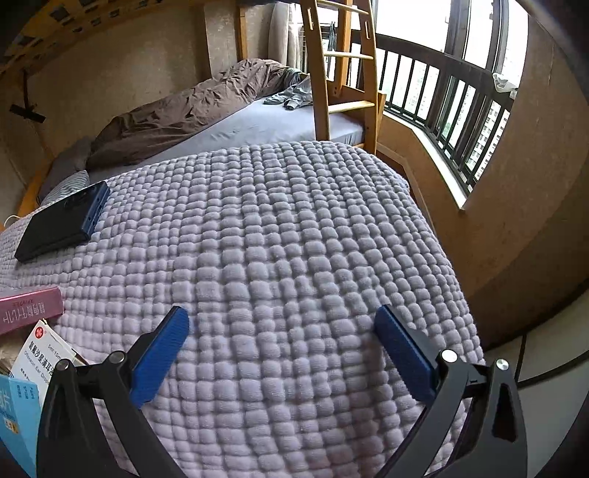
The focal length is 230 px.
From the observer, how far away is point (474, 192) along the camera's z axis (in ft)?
2.461

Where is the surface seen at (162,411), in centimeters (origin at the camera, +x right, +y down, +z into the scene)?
(-6.0, 8.0, 8.0)

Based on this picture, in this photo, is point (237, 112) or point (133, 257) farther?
point (237, 112)

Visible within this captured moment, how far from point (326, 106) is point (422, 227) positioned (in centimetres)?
91.5

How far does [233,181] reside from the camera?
174 millimetres

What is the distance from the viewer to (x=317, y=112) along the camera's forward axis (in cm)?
87.6

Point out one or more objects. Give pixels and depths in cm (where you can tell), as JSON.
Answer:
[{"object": "black laptop", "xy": [64, 220]}, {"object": "wooden ladder", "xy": [342, 73], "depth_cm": 104.1}, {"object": "pink box", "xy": [30, 309]}, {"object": "blue box", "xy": [18, 415]}, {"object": "white medicine carton", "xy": [42, 352]}]

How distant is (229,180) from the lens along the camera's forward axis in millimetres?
174

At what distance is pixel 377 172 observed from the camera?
17.9cm

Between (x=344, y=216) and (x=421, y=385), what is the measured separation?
116 mm

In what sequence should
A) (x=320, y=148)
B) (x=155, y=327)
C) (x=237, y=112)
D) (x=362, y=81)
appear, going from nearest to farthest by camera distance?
(x=155, y=327), (x=320, y=148), (x=237, y=112), (x=362, y=81)

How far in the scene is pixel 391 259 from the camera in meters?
0.129

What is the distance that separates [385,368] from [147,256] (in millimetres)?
157

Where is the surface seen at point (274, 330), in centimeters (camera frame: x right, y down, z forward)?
(-0.5, 4.0, 10.8)

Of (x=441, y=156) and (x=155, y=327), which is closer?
(x=155, y=327)

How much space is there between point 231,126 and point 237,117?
12.5cm

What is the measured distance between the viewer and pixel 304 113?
1.189m

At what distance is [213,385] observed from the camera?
0.091 metres
